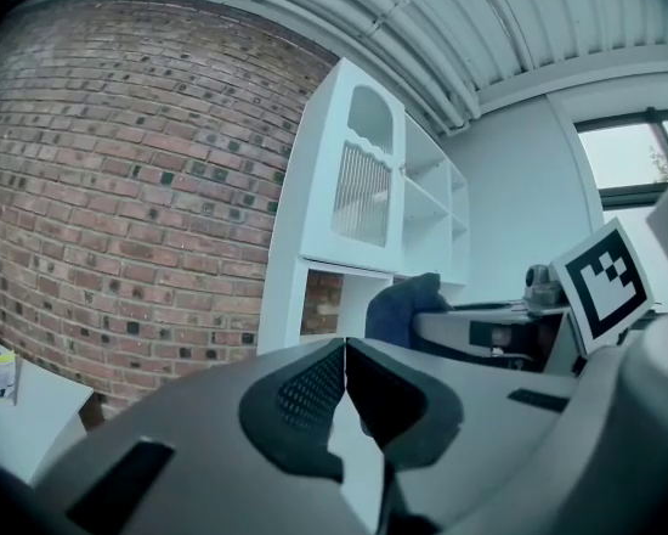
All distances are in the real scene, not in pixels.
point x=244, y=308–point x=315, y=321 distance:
0.28 m.
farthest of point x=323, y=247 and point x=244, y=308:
Point x=244, y=308.
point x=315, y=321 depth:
0.73 m.
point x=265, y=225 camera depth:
0.61 m.
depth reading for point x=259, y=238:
0.60 m.
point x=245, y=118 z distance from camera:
0.52 m.
